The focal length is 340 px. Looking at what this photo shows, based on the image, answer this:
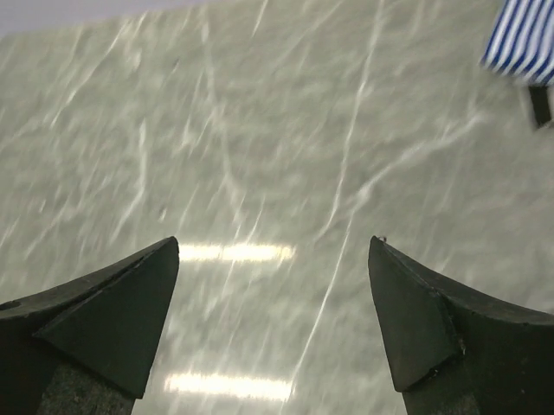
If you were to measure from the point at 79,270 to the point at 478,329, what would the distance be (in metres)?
0.452

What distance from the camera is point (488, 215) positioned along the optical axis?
1.080 feet

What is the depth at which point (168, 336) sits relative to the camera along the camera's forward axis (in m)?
0.371

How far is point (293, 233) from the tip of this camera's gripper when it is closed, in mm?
217

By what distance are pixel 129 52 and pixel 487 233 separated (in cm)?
49.2

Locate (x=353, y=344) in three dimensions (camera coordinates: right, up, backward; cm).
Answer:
(6.8, -13.6, -33.1)

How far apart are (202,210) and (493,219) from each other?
0.305m

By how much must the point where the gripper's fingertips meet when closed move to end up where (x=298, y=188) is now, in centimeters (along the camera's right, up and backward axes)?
(2.1, 3.7, -22.5)

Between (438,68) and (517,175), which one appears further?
(438,68)

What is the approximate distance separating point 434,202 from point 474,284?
0.086 metres

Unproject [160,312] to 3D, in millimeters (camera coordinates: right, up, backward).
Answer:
(-47, -41, -129)

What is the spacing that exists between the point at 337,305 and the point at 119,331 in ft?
0.890

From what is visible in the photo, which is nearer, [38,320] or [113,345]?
[38,320]

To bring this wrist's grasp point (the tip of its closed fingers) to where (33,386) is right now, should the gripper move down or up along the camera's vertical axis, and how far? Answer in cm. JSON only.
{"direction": "down", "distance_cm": 1.8}

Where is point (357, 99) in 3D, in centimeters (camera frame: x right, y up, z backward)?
(8.3, 11.9, -38.1)

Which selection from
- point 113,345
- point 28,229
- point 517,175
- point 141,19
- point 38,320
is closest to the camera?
point 38,320

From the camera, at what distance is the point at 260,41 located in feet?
1.385

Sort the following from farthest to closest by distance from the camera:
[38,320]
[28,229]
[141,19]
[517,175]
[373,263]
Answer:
[141,19]
[28,229]
[517,175]
[373,263]
[38,320]

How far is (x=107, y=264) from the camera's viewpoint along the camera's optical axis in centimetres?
40.4

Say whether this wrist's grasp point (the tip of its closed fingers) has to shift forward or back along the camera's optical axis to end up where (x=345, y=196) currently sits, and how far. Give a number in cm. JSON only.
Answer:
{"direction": "forward", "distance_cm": 21.2}

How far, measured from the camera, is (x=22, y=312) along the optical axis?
0.070 m

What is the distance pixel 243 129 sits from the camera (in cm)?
40.2

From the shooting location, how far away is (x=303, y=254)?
359 millimetres

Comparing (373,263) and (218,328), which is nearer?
(373,263)

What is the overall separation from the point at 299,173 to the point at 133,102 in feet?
0.806

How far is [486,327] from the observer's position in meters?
0.061

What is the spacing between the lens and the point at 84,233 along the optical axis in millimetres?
419
